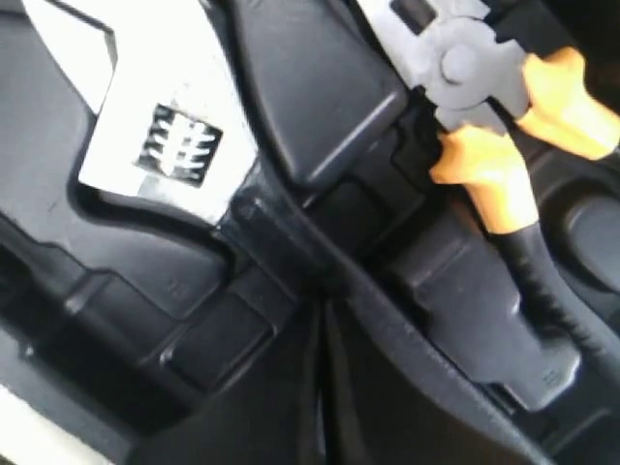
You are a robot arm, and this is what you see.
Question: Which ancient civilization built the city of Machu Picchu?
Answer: The Inca civilization

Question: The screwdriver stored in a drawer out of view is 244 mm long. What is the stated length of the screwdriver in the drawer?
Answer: 244 mm

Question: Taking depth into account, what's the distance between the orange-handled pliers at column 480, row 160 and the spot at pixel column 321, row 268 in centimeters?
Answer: ~4.7 cm

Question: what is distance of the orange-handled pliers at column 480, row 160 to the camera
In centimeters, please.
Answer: ~11.7 cm

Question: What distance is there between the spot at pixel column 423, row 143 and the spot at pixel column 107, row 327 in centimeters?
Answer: ~9.7 cm

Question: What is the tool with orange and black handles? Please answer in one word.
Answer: Pliers

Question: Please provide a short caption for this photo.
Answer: Hand tools in a black molded case

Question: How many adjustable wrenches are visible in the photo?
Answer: There is one adjustable wrench visible.

